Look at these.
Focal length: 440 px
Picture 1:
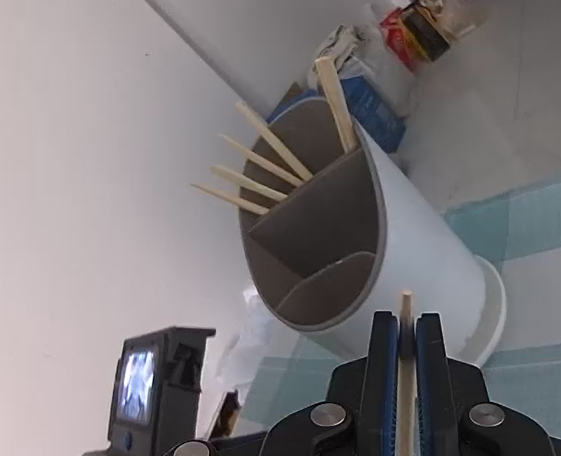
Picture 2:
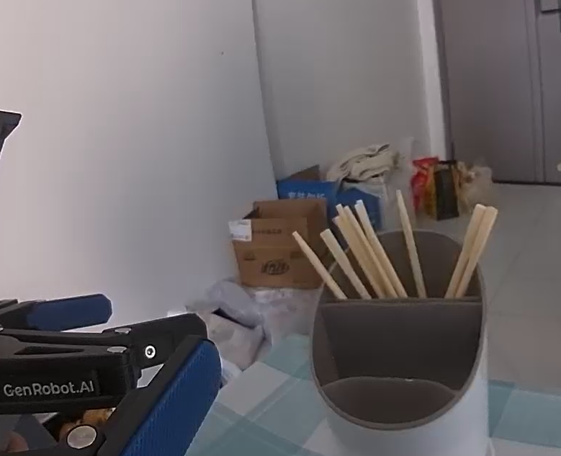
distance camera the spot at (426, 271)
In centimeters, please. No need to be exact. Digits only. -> 29
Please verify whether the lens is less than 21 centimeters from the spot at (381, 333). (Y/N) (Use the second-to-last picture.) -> Y
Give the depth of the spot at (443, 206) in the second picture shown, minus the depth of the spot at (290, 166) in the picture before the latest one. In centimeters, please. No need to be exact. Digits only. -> 167
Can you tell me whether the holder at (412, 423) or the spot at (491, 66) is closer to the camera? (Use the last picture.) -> holder at (412, 423)
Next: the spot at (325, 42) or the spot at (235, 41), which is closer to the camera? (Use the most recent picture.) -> spot at (235, 41)
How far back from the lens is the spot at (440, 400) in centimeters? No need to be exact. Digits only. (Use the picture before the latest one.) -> 7
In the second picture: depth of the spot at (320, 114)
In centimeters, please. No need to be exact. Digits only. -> 175
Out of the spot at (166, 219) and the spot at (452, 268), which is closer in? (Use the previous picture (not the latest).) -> spot at (452, 268)
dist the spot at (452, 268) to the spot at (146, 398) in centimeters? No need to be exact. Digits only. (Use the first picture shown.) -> 19
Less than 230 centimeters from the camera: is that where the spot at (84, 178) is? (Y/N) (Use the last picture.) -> Y
